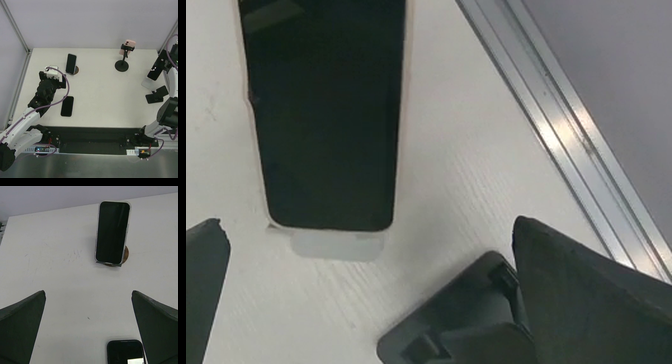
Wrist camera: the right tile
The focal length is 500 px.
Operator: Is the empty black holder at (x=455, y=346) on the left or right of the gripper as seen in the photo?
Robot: right
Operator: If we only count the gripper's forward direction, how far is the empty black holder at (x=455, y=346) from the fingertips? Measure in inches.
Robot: roughly 0.7 in
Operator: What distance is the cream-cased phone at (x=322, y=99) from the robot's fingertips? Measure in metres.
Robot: roughly 0.098 m
